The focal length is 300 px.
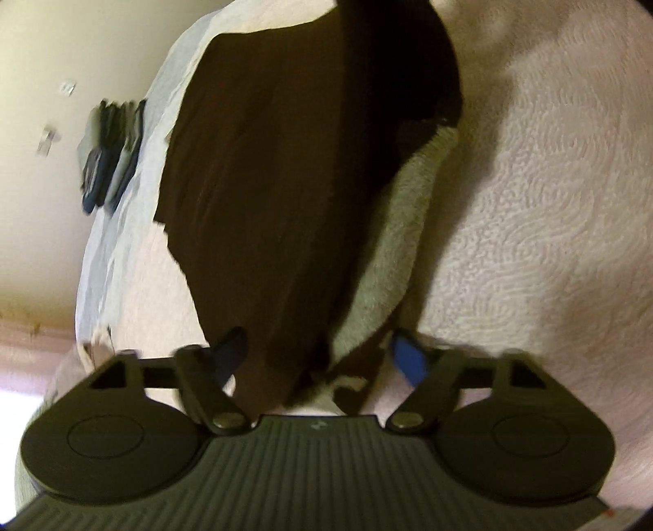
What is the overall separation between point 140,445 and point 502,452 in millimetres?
78

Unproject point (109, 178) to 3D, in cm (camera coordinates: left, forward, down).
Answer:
(56.6, 62.9, -23.6)

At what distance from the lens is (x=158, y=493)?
38mm

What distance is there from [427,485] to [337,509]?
0.02 m

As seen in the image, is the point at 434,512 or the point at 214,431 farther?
the point at 214,431

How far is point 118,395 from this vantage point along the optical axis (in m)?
0.06

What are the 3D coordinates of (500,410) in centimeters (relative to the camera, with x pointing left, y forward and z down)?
(-4.3, 6.0, 3.5)

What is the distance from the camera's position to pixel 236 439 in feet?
0.19

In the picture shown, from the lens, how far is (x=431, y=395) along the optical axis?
0.07m

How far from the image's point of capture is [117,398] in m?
0.06

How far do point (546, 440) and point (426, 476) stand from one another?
31 mm

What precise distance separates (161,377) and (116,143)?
79.7 cm

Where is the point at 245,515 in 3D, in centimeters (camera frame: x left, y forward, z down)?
(1.3, 3.7, 4.1)

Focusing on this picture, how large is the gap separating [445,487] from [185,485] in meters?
0.05

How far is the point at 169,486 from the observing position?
1.60 inches

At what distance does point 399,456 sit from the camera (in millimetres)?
53

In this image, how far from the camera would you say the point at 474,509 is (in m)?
0.04

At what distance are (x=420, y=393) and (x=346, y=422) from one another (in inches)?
0.88

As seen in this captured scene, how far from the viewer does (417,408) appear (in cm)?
6.7
